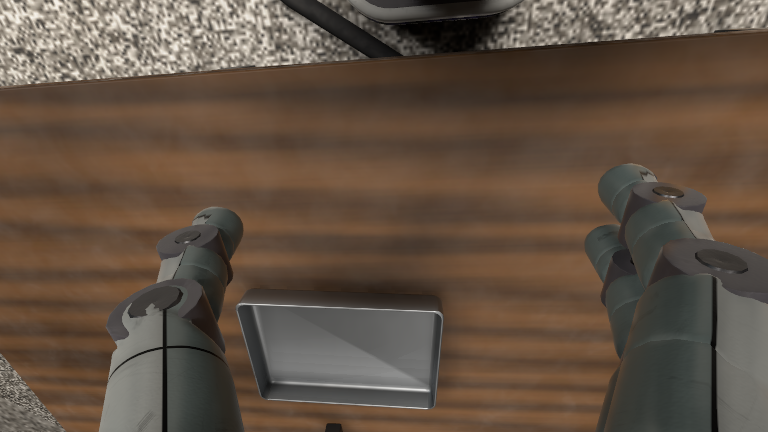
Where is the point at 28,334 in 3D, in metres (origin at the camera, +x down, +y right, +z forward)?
(0.155, -0.466, 0.445)

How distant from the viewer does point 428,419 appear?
0.470 meters

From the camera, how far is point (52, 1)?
102.8 cm

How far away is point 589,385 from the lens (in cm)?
41.7

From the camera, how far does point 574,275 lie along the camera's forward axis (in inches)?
13.55

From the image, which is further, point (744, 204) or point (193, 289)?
point (744, 204)

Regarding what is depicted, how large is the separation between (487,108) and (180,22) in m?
1.146

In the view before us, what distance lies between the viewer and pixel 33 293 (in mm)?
410

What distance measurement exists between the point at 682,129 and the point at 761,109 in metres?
0.054

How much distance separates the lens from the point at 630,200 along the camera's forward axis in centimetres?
9.4

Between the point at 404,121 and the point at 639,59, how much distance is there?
0.589 feet

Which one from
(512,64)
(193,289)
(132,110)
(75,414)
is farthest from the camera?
(75,414)

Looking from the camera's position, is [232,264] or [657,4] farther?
[657,4]

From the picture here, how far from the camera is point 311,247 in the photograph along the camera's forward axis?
351 mm

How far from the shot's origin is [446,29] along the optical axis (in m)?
0.991

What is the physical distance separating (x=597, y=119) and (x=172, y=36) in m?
1.230

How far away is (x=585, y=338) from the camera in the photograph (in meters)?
0.382

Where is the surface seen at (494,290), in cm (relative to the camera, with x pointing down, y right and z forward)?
(7.9, 11.7, 36.0)

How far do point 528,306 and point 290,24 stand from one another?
1.026 metres

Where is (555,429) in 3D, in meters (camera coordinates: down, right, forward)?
(0.290, 0.233, 0.461)

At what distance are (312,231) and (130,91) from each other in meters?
0.196

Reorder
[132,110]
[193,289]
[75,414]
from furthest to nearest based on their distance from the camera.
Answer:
1. [75,414]
2. [132,110]
3. [193,289]

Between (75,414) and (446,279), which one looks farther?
(75,414)
